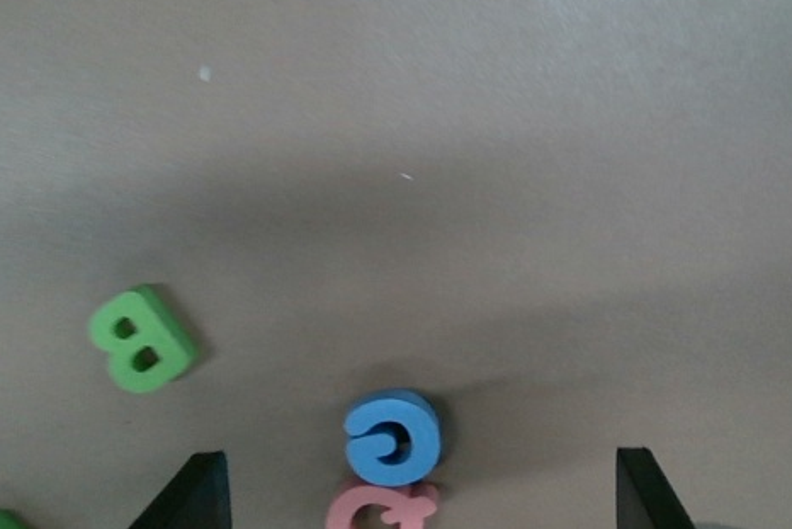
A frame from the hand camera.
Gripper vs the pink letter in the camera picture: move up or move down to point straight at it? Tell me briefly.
Move the hand down.
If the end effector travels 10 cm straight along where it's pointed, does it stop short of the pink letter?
no
